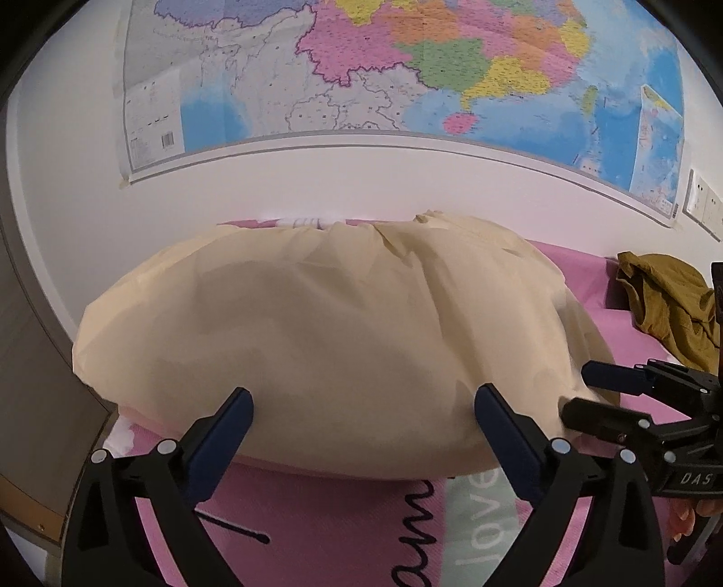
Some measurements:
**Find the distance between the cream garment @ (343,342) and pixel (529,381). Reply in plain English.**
Just about 95 mm.

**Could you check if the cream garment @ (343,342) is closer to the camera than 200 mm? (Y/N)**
Y

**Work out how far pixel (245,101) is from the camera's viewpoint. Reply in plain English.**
I'd say 237 mm.

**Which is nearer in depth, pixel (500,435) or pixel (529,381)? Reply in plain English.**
Pixel (500,435) is in front.

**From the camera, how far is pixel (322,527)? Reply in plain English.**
Somewhere near 115 mm.

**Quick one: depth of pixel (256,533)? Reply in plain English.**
I'd estimate 108 mm.

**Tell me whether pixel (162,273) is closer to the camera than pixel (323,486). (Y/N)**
N

